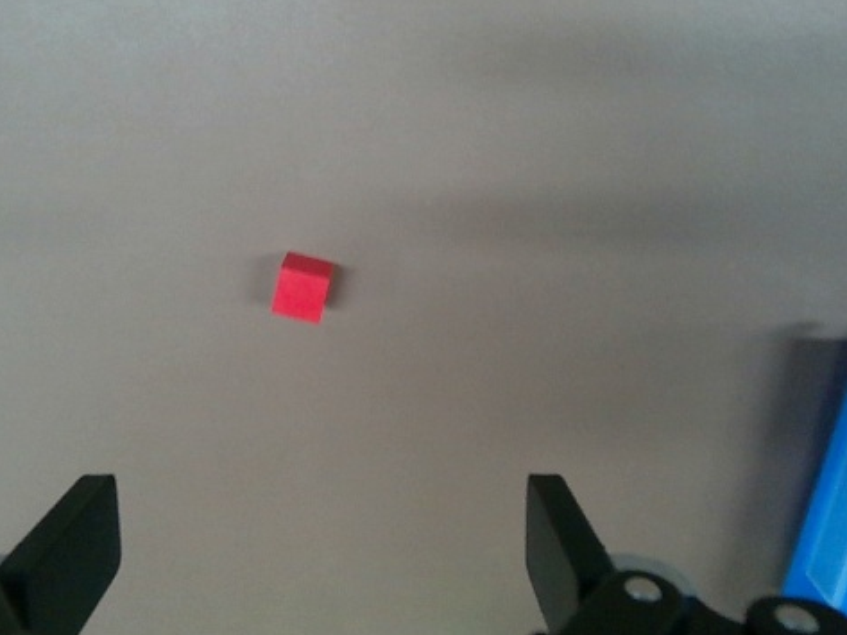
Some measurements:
is the red cube left of the jaws
(Y/N) Y
Gripper vs the red cube in the camera picture: move up or move down to point straight at it? up
How much more must the gripper move forward for its fingers to be level with the red cube in centimeters? 31
